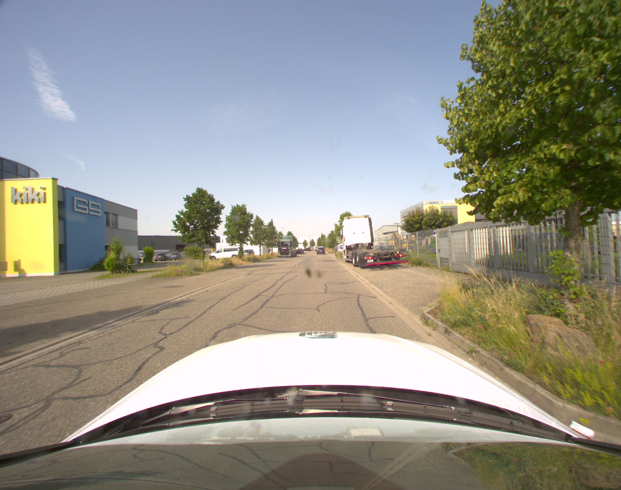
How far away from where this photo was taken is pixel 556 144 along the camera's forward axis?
2.51 meters

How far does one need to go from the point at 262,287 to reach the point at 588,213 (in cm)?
804

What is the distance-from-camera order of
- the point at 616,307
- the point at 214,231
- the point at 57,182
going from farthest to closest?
the point at 57,182, the point at 214,231, the point at 616,307

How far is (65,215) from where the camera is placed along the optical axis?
1851 cm

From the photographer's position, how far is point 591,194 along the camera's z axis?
9.88 ft

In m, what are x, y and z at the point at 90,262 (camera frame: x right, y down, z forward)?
(-20.18, 1.68, 20.91)

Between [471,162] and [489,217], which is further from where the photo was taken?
[471,162]

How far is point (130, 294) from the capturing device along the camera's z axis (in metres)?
8.14

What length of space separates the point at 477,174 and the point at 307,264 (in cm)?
1674

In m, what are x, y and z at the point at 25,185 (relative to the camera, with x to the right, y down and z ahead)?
(-21.27, -4.23, 17.05)

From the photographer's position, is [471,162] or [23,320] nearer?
[471,162]

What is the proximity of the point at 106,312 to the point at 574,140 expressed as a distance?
9.15 metres

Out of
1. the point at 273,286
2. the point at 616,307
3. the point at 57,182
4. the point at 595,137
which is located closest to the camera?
the point at 595,137

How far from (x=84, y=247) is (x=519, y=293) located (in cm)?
2866

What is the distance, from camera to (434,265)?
504 inches

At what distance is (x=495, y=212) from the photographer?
305cm

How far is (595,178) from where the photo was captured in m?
2.98

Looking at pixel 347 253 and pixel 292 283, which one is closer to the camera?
pixel 292 283

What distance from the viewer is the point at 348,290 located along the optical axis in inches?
306

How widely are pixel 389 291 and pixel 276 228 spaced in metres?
33.7

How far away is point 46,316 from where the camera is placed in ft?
18.5

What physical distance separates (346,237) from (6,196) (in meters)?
25.6

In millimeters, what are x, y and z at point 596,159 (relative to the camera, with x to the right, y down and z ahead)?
(2739, -812, 2261)
